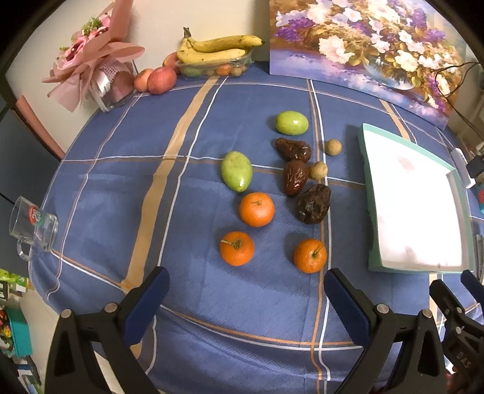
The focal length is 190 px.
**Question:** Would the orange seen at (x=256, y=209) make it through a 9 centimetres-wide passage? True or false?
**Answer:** True

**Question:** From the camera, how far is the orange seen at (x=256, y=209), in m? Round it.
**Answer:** Approx. 0.19 metres

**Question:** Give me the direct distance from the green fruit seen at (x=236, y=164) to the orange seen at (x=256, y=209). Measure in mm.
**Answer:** Approx. 60 millimetres

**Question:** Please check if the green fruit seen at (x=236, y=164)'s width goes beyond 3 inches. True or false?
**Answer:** False

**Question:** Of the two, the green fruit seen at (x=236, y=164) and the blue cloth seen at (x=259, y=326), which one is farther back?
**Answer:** The green fruit

